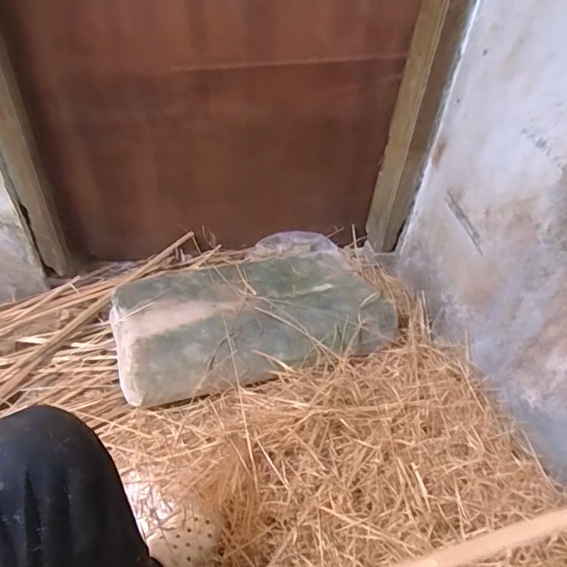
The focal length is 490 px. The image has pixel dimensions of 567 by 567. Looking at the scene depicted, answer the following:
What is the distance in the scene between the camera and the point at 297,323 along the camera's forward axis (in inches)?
41.15

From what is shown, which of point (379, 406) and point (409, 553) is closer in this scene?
point (409, 553)

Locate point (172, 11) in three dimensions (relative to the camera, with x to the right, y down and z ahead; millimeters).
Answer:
(-252, -598, 1125)

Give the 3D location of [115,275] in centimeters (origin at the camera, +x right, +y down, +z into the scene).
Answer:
(-44.7, -1.9, 127.1)

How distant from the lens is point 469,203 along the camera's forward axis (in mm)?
1034

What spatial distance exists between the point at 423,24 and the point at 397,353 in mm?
679

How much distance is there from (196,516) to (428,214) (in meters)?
0.852

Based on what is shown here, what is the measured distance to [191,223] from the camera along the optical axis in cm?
133.0

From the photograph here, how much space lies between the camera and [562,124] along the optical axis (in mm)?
790

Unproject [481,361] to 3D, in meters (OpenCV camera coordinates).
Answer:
(0.384, 0.157, 0.989)

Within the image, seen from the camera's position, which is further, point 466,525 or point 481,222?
point 481,222

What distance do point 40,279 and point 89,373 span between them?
314mm

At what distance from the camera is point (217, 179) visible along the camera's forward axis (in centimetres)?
130.2

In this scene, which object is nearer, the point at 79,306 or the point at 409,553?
the point at 409,553

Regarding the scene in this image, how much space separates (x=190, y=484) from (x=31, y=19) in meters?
0.967

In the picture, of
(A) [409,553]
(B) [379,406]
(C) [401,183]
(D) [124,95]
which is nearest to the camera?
(A) [409,553]

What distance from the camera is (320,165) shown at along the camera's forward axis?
1318mm

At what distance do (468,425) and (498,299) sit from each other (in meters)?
0.238

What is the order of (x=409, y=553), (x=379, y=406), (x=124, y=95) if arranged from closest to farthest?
(x=409, y=553) → (x=379, y=406) → (x=124, y=95)

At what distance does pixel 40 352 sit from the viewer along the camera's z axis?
1.044 metres

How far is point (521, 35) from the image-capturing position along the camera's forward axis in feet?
2.886

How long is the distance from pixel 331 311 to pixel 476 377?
31.7cm

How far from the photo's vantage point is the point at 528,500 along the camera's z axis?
2.371 ft
